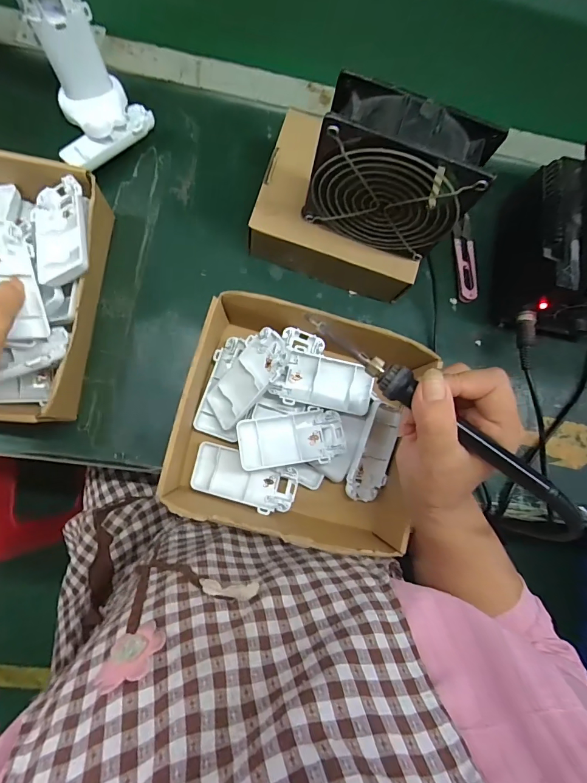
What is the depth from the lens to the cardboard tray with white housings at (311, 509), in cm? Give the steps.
Edge pixels: (163, 461), (408, 522)
Physical span parallel to the image plane: about 23.1 cm
Span in the image = sqrt((408 - 163)^2 + (522 - 461)^2) = 252 px
Focal length: about 400 px
Distance = focal length * physical span / span in the image = 400 * 23.1 / 252 = 36.7 cm
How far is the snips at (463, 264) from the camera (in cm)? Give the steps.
Edge pixels: (464, 215), (471, 302)
Physical span parallel to the image plane: about 9.6 cm
Span in the image = sqrt((471 - 464)^2 + (302 - 215)^2) = 87 px
Distance = focal length * physical span / span in the image = 400 * 9.6 / 87 = 44.1 cm
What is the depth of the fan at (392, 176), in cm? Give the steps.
Edge pixels: (320, 128), (491, 185)
Physical span parallel to the image plane: about 14.2 cm
Span in the image = sqrt((491 - 320)^2 + (185 - 128)^2) = 180 px
Distance = focal length * physical span / span in the image = 400 * 14.2 / 180 = 31.6 cm
